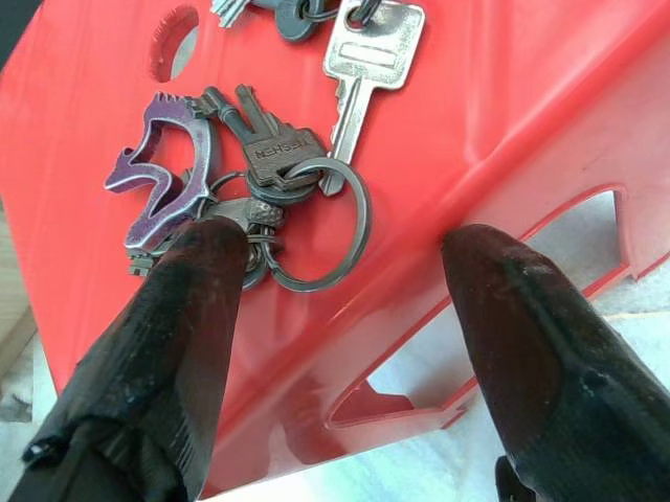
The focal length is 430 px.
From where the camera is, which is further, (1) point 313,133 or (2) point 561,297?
(1) point 313,133

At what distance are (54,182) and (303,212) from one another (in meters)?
0.15

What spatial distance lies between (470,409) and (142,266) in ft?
1.48

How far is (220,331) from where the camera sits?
0.08 meters

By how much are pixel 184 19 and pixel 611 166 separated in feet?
0.55

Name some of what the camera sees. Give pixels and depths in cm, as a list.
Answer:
- silver key (366, 51): 10.8 cm

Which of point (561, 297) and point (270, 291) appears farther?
point (270, 291)

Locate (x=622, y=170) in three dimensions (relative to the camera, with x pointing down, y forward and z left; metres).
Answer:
(-0.024, 0.139, -0.096)

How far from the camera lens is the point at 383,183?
10.6 cm

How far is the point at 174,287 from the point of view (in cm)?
6.8

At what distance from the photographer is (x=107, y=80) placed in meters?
0.19

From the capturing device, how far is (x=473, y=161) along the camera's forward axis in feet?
0.31

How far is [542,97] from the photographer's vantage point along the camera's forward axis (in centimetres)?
8.9

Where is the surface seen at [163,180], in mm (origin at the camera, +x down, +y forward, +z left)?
(-20, 134, 54)

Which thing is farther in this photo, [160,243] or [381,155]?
[160,243]

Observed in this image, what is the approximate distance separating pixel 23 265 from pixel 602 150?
236 millimetres

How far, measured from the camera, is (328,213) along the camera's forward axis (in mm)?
114

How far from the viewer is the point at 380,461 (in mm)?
526
